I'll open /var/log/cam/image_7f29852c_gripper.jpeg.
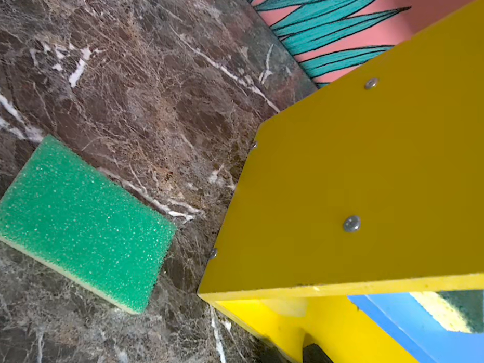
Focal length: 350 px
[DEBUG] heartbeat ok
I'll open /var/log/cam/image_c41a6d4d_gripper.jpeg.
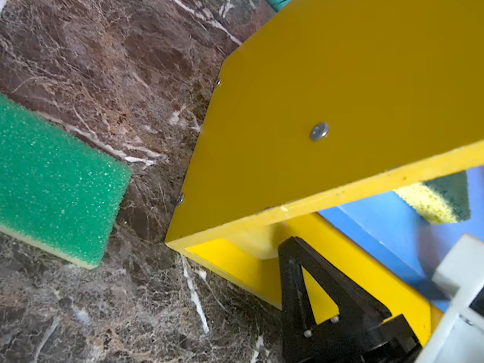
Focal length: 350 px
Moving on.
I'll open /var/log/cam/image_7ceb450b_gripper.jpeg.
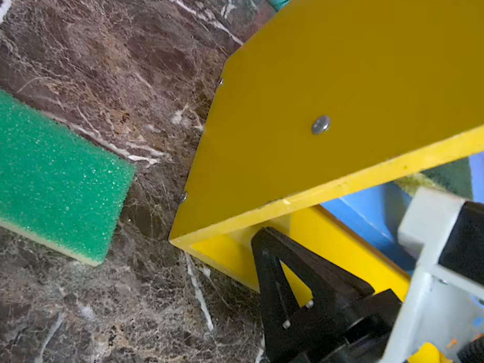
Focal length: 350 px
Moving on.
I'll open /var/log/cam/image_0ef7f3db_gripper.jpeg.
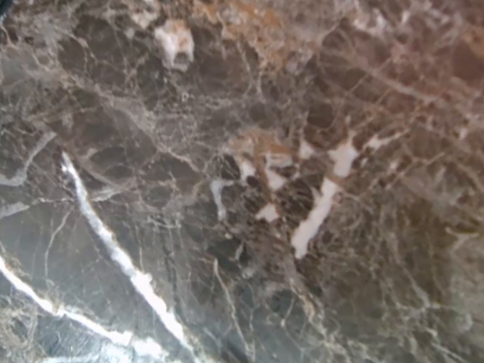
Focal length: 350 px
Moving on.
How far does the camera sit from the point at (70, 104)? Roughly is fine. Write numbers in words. five inches
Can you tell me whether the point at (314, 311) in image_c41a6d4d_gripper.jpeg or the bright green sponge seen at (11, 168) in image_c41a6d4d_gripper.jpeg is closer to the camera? the bright green sponge seen at (11, 168) in image_c41a6d4d_gripper.jpeg
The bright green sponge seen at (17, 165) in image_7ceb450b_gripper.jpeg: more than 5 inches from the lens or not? yes
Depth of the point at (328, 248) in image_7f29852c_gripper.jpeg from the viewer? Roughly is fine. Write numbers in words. nine inches
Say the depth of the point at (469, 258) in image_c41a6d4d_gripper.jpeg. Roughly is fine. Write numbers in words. eight inches
